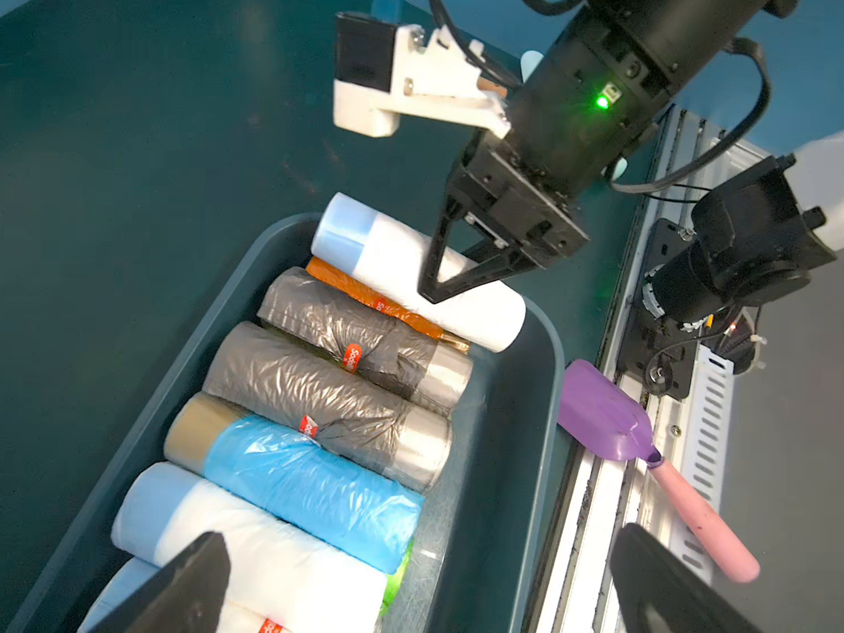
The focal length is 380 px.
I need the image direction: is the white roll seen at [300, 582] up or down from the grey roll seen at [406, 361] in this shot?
Down.

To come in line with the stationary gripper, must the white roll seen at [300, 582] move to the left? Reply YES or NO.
NO.

